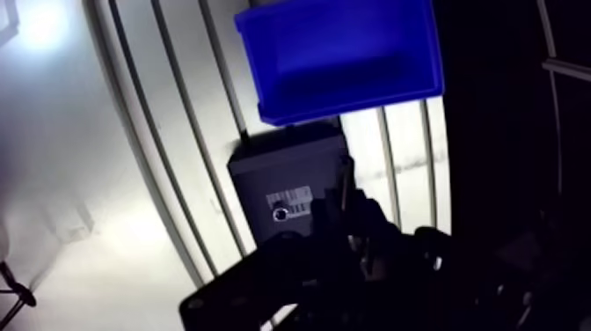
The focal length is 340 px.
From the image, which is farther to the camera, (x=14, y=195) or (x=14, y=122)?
(x=14, y=195)

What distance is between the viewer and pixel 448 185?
0.381 meters

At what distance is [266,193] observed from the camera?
38.3 cm

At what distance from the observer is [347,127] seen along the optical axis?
357mm

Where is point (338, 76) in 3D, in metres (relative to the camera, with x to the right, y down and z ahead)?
(0.056, -0.095, 0.333)

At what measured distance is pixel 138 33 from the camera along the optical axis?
320 mm

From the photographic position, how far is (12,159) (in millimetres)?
370

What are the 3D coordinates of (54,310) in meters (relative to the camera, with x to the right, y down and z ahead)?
(-0.430, 0.267, 0.489)

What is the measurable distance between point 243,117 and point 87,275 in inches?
14.05

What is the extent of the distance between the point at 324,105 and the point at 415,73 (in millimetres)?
99

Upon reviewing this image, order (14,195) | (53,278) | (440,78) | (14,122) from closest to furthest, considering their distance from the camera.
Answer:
1. (440,78)
2. (14,122)
3. (14,195)
4. (53,278)

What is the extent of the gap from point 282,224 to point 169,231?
14.4 cm

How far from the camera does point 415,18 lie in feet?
0.877

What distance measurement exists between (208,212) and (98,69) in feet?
0.710

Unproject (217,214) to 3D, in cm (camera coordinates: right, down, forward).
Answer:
(-7.9, 5.5, 40.4)

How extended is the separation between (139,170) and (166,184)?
38mm

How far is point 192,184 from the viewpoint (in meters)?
0.389

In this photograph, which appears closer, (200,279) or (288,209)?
(288,209)

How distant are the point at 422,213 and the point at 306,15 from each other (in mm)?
273

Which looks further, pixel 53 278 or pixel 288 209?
pixel 53 278

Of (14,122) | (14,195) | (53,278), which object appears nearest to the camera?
(14,122)

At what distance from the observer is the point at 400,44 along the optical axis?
1.034 ft

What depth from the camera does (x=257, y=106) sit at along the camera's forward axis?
31.5 centimetres
